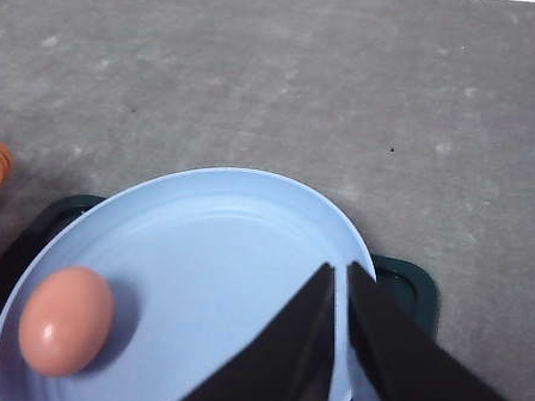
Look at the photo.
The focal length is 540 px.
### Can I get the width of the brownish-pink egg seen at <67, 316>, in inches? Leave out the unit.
1.7

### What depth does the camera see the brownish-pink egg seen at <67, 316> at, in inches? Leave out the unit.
10.5

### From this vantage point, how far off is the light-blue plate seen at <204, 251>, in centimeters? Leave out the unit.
33.7

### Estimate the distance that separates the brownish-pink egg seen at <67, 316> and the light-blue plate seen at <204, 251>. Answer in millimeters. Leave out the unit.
88

